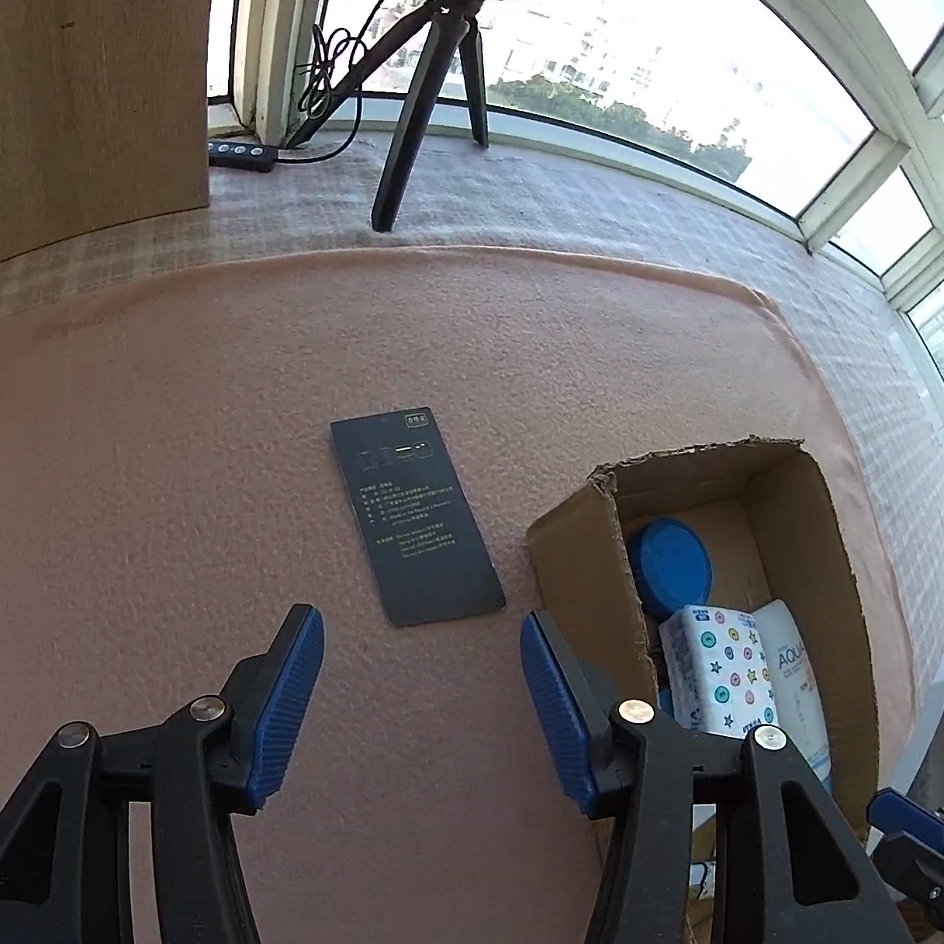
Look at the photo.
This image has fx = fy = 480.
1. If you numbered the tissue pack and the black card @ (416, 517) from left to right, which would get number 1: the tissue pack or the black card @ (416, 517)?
The black card.
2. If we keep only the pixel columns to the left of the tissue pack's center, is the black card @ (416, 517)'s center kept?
Yes.
